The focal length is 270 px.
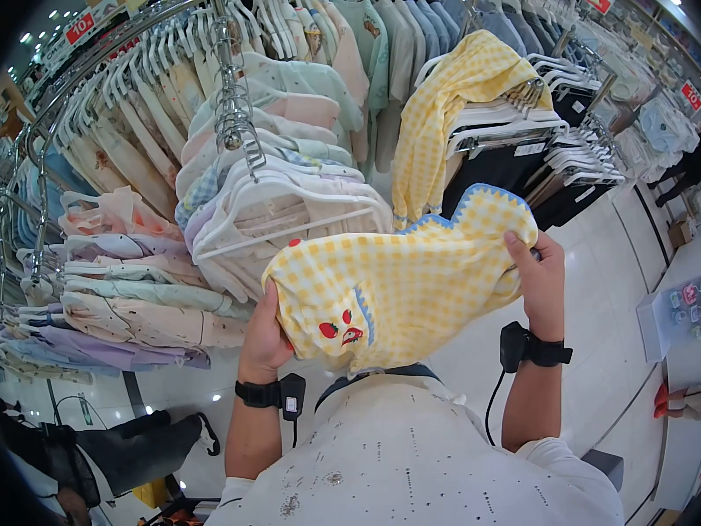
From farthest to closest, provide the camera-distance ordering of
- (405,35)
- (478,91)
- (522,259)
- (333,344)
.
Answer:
(405,35), (478,91), (333,344), (522,259)

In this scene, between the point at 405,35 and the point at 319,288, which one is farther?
the point at 405,35

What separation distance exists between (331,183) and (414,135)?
17.3 centimetres

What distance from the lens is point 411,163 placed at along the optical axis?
47.7cm

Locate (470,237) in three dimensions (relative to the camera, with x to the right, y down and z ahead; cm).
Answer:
(15.6, -3.3, 32.8)

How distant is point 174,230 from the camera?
0.630 metres

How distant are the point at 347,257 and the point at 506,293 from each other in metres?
0.211

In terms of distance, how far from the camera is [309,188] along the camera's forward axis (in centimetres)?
40.8

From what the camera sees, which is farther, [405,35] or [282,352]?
[405,35]

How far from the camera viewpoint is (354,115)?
60.2cm

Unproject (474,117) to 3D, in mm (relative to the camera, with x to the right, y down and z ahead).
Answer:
(223, -264, 403)

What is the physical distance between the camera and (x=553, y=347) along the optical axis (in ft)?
0.845

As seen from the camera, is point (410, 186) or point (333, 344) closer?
point (333, 344)

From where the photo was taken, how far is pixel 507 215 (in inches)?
11.21

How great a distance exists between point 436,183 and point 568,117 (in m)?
0.558

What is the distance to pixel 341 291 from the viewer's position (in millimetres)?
332

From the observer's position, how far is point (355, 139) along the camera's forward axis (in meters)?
0.853

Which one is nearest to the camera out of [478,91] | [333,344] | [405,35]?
[333,344]

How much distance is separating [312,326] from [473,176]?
0.483 m

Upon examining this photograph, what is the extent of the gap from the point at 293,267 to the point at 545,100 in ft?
1.990

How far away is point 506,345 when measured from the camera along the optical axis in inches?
11.82

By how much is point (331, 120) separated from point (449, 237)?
0.397m

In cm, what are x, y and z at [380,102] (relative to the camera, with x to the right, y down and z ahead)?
(8.2, -47.9, 70.2)
